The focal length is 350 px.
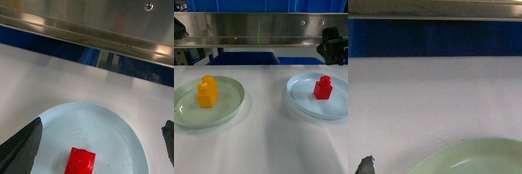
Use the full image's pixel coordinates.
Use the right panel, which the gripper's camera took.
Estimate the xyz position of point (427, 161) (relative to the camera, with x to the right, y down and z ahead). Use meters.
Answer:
(-0.005, 0.057, 0.268)

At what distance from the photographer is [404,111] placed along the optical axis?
321 mm

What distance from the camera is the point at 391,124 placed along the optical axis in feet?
1.020

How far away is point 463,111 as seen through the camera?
32.6 centimetres

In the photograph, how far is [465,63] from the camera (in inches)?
14.54

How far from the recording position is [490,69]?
14.48 inches

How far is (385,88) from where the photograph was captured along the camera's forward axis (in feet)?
1.107

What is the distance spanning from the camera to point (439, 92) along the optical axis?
0.339m

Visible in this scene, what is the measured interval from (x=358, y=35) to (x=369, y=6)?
204 mm

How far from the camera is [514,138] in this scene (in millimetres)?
311

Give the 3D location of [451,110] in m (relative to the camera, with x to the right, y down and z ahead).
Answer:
(0.015, 0.022, 0.326)

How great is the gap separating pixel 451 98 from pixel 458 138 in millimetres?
46

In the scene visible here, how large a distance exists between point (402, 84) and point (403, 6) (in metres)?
0.079

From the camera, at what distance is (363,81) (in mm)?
342

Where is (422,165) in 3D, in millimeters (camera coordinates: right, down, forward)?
(-9, 60, 266)
